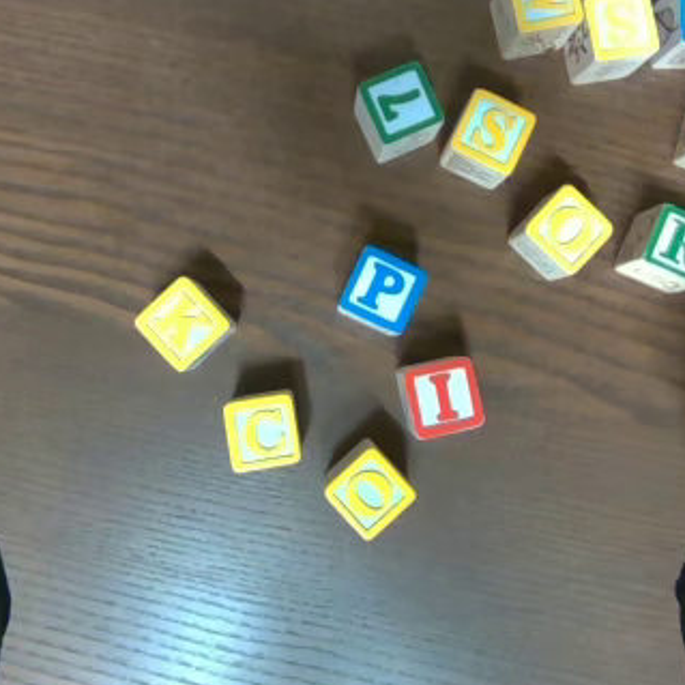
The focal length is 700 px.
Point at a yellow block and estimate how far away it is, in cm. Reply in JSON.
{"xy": [258, 417], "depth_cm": 29.6}
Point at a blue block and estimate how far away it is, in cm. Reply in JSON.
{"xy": [387, 284], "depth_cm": 29.9}
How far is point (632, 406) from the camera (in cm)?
33.2
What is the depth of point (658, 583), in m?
0.33
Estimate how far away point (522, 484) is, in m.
0.33
